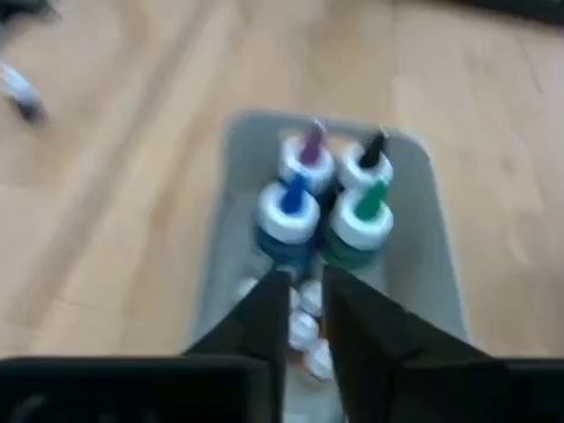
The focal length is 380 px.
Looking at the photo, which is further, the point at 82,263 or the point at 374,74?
the point at 374,74

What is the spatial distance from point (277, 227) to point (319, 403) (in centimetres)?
11.3

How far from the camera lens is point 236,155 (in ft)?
0.901

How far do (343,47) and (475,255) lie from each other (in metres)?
0.293

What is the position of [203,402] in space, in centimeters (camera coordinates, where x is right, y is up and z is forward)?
(-0.8, -1.9, 3.7)

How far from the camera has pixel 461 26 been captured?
1.783ft

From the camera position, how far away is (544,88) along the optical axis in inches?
18.85

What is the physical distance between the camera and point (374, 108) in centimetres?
40.8

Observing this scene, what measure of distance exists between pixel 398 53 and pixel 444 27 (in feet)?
0.368

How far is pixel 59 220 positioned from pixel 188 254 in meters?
0.100

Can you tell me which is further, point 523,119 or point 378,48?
point 378,48

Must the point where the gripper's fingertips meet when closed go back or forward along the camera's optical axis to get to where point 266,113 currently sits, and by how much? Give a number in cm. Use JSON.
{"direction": "forward", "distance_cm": 15.2}

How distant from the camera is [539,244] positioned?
1.088 ft

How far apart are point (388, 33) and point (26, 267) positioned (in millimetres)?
482

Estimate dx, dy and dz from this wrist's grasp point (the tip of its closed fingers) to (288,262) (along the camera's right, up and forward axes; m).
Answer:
(-0.003, -0.009, 0.101)

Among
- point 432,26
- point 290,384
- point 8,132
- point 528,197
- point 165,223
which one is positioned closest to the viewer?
point 290,384

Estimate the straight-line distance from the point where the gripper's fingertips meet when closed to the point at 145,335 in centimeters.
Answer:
17.0

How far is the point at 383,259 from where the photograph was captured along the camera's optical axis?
28.9cm

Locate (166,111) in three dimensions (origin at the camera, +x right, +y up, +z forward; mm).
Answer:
(-110, 95, 360)

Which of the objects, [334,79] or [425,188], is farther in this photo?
[334,79]

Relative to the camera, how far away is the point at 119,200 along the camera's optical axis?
11.60 inches

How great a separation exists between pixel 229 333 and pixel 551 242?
36.0cm

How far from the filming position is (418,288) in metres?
0.231

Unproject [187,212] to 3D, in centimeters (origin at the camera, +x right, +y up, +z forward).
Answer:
(-7.4, -0.1, 29.7)

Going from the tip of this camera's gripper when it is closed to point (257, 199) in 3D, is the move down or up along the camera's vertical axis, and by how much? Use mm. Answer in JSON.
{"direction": "up", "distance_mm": 29}

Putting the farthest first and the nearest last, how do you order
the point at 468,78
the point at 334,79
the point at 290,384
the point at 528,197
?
the point at 468,78 > the point at 334,79 > the point at 528,197 > the point at 290,384

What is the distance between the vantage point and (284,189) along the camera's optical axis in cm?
19.6
